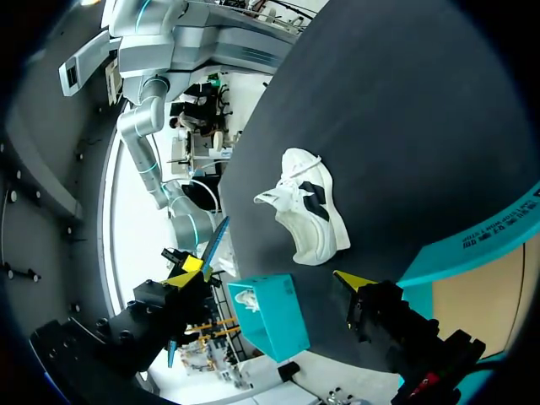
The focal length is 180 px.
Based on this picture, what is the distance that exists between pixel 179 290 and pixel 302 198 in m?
0.314

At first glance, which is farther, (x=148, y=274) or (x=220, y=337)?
(x=148, y=274)

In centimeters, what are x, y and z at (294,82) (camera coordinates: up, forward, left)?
(37.9, 44.3, -7.9)

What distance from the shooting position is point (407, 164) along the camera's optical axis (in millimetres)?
228

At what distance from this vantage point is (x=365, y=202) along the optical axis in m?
0.315

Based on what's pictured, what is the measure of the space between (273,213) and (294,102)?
376 mm

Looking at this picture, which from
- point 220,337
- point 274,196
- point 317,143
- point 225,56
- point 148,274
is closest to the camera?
point 274,196

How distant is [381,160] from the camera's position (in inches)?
10.70

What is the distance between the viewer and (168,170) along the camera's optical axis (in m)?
3.271

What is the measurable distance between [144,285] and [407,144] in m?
0.363

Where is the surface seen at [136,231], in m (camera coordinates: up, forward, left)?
(-0.469, 2.670, 2.484)

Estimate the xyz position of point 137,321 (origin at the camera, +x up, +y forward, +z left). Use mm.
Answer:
(-46, 45, 52)

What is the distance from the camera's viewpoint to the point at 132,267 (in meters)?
2.428

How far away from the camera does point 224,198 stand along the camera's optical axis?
1.142m

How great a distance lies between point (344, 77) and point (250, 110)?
8.313 ft

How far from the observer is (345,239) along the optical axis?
0.351 m

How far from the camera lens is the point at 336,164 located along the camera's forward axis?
1.211 feet

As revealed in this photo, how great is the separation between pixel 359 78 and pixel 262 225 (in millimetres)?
597

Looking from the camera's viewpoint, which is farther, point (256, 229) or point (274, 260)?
point (256, 229)

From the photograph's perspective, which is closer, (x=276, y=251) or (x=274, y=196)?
(x=274, y=196)

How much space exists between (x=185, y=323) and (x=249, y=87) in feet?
10.310

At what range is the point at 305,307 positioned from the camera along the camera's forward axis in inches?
19.71

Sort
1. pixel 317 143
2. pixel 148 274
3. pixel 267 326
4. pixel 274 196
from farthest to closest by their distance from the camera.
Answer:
pixel 148 274
pixel 267 326
pixel 317 143
pixel 274 196
